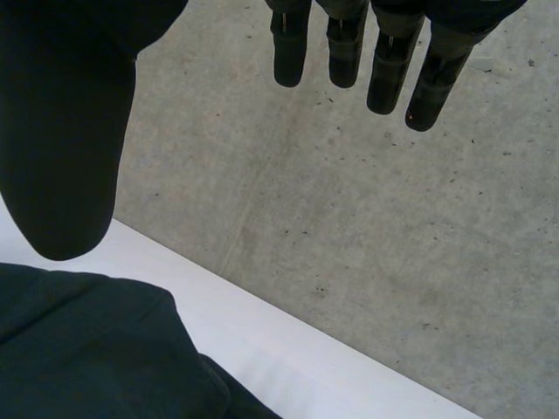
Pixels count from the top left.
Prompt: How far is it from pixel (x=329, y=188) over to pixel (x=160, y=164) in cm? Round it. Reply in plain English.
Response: Pixel (x=329, y=188) and pixel (x=160, y=164) are 39 cm apart.

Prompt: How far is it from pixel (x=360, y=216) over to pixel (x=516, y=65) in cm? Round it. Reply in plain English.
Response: Pixel (x=360, y=216) and pixel (x=516, y=65) are 37 cm apart.

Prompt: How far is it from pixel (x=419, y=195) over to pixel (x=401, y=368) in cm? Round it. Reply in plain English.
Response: Pixel (x=419, y=195) and pixel (x=401, y=368) are 33 cm apart.

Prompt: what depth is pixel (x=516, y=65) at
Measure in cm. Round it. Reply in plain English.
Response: The distance between the lens and pixel (x=516, y=65) is 58 cm.

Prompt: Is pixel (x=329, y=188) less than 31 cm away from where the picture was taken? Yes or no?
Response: No.

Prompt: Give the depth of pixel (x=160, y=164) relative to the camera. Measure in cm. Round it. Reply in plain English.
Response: Pixel (x=160, y=164) has a depth from the camera of 78 cm.

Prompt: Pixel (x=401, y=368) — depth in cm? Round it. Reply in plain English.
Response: Pixel (x=401, y=368) is at a depth of 66 cm.

